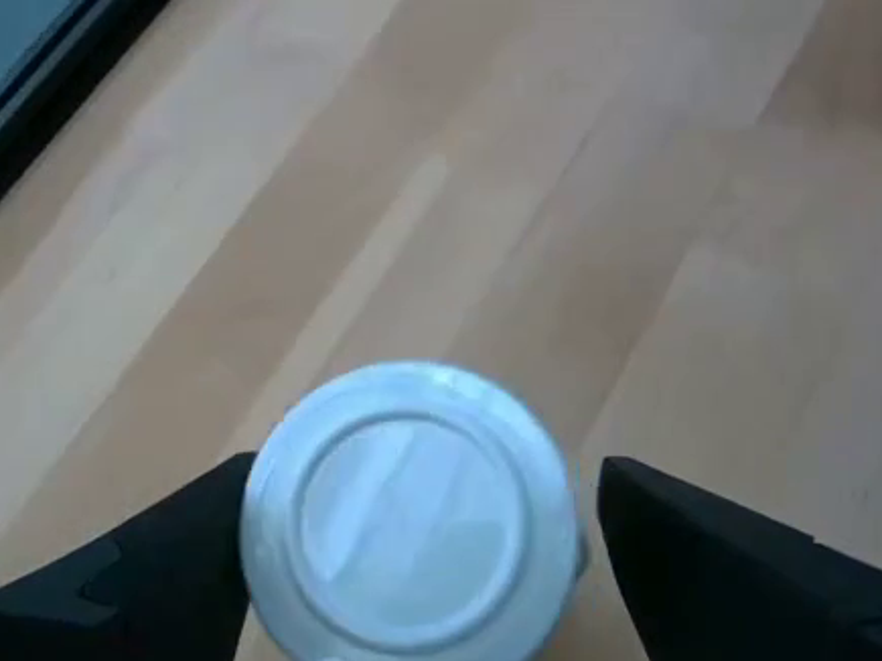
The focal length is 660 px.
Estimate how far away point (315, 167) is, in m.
0.24
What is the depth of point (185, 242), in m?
0.24
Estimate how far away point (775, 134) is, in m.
0.21
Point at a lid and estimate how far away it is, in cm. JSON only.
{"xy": [410, 530], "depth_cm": 8.4}
